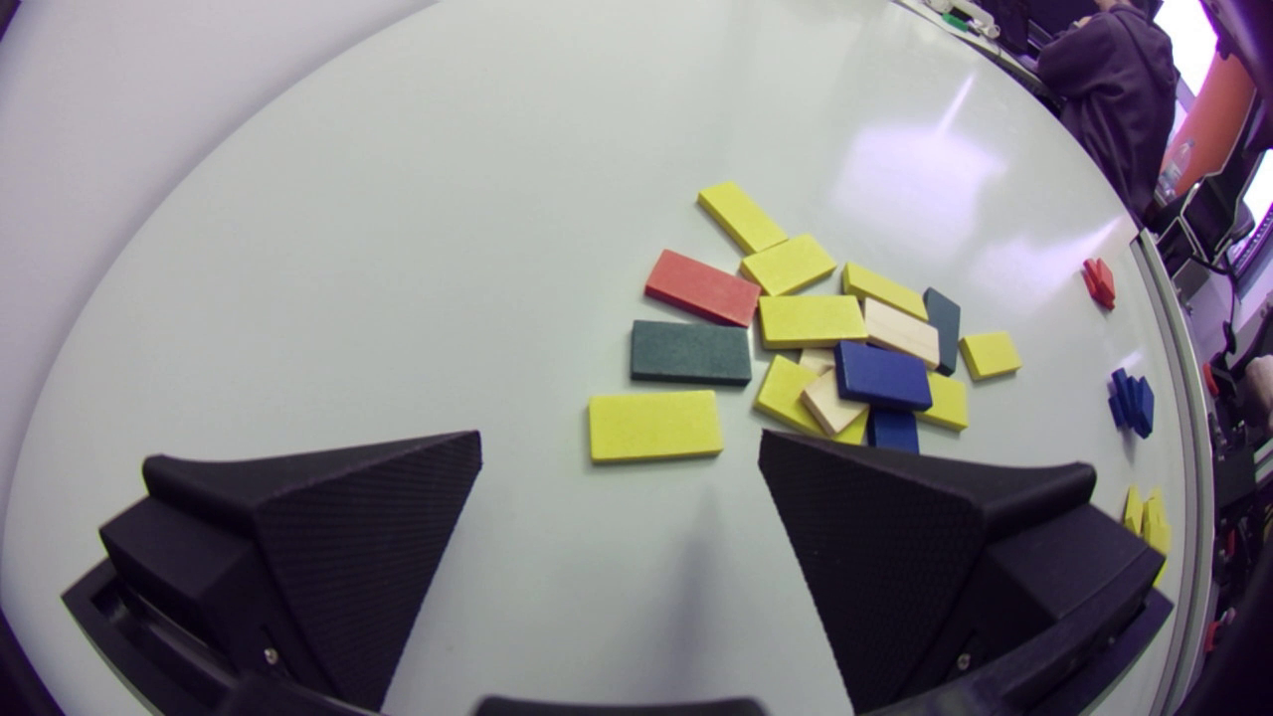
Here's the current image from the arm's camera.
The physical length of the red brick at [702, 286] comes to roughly 4.3 centimeters.
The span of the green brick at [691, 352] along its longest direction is 4.3 centimeters.
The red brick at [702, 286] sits 16.9 centimeters from the camera.
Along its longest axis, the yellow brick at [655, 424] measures 4.2 centimeters.
